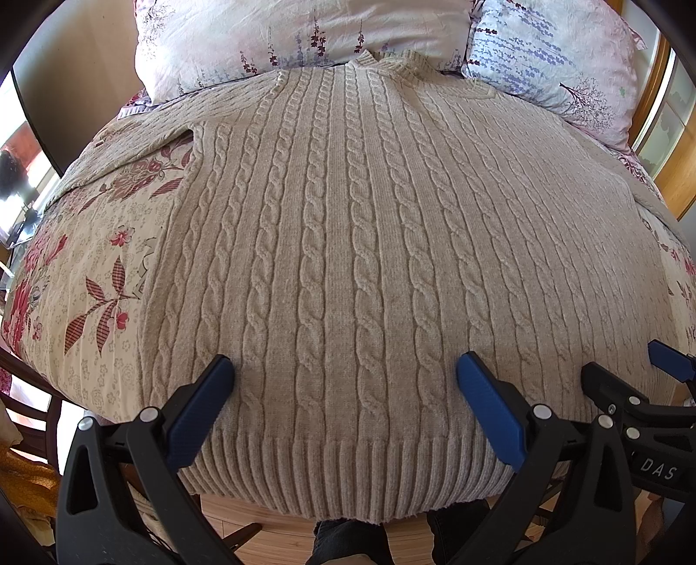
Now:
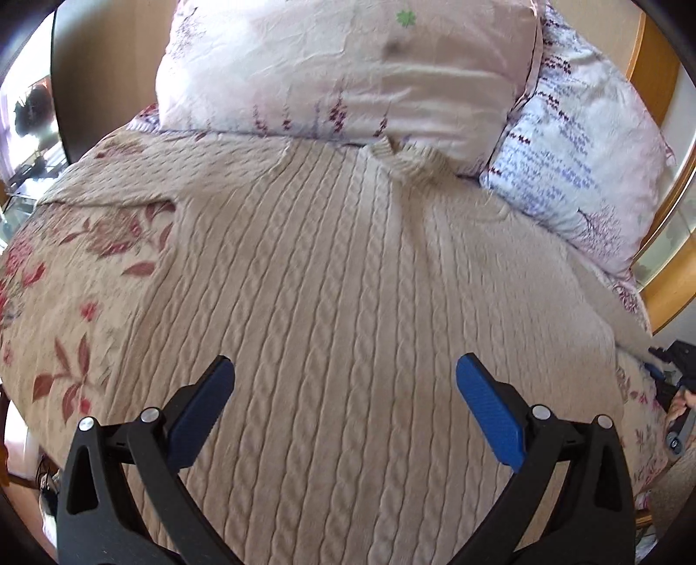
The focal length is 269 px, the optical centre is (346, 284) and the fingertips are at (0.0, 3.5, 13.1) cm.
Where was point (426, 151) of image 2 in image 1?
[406, 53]
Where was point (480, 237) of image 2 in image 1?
[475, 107]
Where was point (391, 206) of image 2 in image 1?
[388, 91]
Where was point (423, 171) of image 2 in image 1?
[407, 67]
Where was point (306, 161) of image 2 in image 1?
[300, 79]
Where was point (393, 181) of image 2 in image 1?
[383, 76]
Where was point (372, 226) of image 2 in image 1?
[376, 105]
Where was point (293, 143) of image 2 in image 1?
[284, 71]
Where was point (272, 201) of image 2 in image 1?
[281, 108]
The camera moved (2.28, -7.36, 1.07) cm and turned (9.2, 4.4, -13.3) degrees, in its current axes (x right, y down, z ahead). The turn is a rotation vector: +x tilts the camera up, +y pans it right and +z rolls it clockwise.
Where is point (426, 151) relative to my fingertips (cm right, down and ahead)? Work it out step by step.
In image 1: (406, 53)
Lens distortion: too large to triangulate
Depth by eye ≈ 28.5 cm
Right of the camera ≈ 9.7 cm
Down from the camera ≈ -16.2 cm
Offset = (right, down, depth) − fingertips = (9.7, -16.2, 28.5) − (0.0, 3.5, 13.1) = (9.7, -19.7, 15.4) cm
Would closing now pinch that exact spot? no
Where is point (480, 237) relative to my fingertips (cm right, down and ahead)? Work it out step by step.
In image 1: (475, 107)
Lens distortion: too large to triangulate
Depth by eye ≈ 25.4 cm
Right of the camera ≈ 14.1 cm
Down from the camera ≈ -5.0 cm
Offset = (right, down, depth) − fingertips = (14.1, -5.0, 25.4) − (0.0, 3.5, 13.1) = (14.1, -8.5, 12.3) cm
Would closing now pinch that exact spot? no
